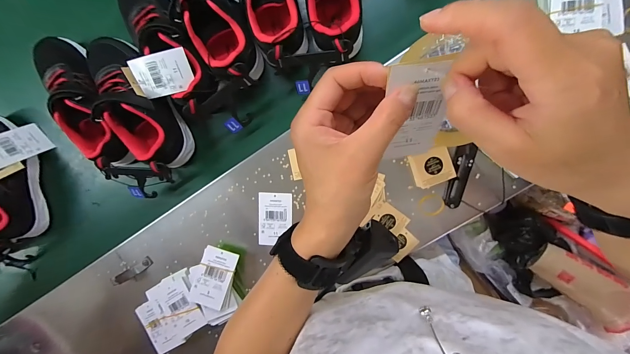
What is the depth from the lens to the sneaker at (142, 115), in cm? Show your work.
Edges: (91, 41), (175, 168)
Real span parallel to the image plane: about 20.9 cm
Span in pixels = sqrt((175 - 91)^2 + (168 - 41)^2) = 152 px
Focal length: about 280 px
Distance from the camera = focal length * real span / span in pixels = 280 * 20.9 / 152 = 38.5 cm
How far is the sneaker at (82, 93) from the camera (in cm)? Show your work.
Edges: (47, 36), (105, 165)
Real span parallel to the image plane: about 20.2 cm
Span in pixels = sqrt((105 - 47)^2 + (165 - 36)^2) = 141 px
Distance from the camera = focal length * real span / span in pixels = 280 * 20.2 / 141 = 40.1 cm
